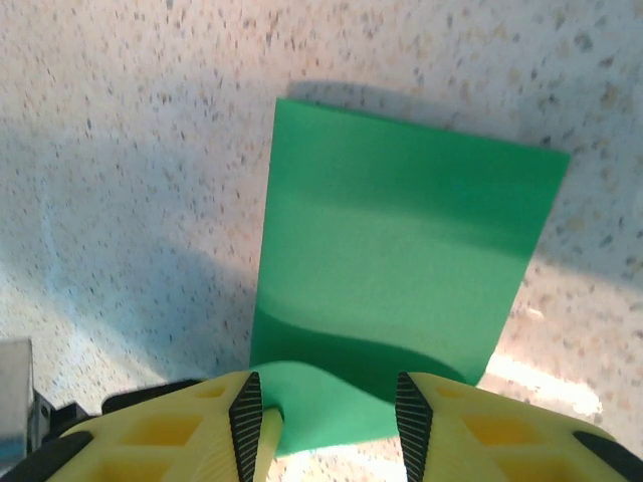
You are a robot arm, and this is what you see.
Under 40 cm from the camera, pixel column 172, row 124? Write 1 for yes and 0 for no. 1
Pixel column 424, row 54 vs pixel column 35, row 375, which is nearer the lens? pixel column 424, row 54
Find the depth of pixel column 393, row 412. approximately 15.5 cm
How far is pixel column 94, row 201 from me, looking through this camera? approximately 22.6 cm
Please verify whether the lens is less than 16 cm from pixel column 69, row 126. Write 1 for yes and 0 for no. 0
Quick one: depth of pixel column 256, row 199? approximately 16.6 cm
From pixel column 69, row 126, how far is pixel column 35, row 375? approximately 23.8 cm
